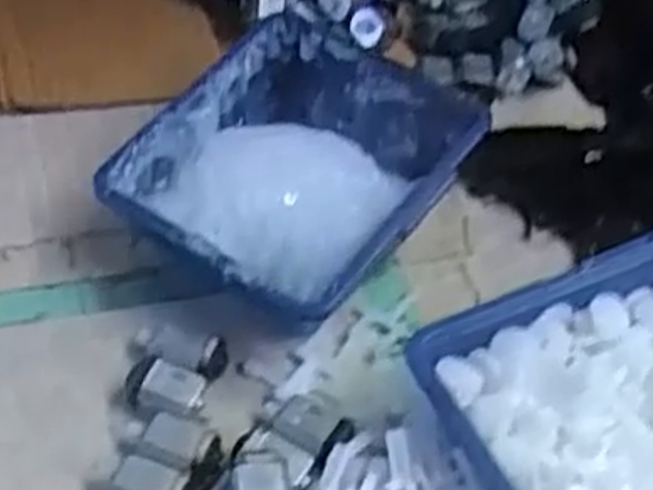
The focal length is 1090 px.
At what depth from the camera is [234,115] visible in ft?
1.517

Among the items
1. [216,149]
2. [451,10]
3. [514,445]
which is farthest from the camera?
[451,10]

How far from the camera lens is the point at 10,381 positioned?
1.285 feet

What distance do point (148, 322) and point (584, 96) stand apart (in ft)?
0.851

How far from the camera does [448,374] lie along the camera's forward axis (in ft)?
1.215

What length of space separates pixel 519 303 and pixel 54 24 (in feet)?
1.004

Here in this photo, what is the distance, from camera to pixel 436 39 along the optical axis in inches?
21.81

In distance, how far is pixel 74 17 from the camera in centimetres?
56.7

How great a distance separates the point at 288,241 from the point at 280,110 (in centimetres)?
8.5

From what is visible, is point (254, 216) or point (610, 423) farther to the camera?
point (254, 216)

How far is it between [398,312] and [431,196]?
48 mm

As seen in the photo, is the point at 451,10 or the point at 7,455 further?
the point at 451,10

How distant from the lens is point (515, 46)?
544mm

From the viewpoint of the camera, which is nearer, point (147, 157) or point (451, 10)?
point (147, 157)

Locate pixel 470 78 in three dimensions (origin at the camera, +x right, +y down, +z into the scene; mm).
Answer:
(68, -79, 526)

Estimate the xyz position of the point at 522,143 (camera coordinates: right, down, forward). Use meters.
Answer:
(0.088, -0.045, 0.498)

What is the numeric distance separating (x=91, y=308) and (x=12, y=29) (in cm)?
20.2

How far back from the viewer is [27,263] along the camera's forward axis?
1.427ft

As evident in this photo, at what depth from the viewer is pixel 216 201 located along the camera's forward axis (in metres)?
0.431

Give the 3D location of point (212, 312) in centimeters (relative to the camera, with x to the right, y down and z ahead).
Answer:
(-4.5, 2.6, 42.5)

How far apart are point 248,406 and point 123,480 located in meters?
0.058

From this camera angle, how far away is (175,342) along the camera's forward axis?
397 mm

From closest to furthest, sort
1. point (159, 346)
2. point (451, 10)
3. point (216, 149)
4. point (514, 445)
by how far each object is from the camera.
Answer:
point (514, 445), point (159, 346), point (216, 149), point (451, 10)
